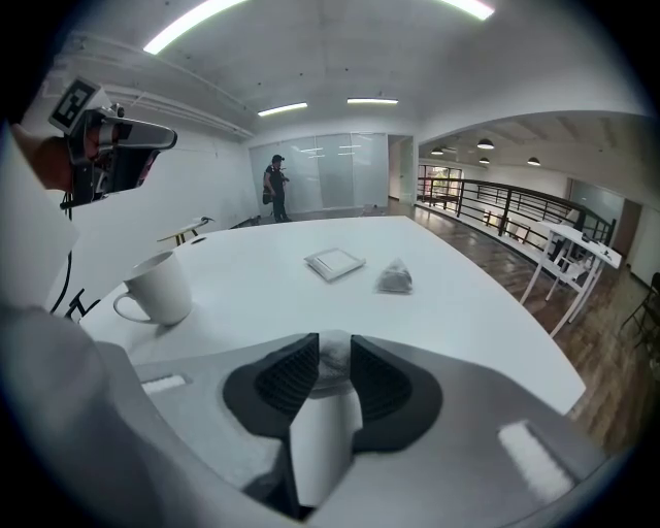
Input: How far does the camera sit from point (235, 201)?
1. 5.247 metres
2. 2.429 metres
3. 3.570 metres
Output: 3
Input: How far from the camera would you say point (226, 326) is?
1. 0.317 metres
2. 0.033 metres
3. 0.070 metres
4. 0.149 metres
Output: 4
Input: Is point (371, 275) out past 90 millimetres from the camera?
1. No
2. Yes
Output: 2
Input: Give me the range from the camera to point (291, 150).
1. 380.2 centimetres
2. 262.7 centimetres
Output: 1
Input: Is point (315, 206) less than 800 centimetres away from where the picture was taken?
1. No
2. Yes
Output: 2
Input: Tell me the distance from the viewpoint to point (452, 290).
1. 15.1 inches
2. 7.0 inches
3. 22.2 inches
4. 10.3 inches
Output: 2
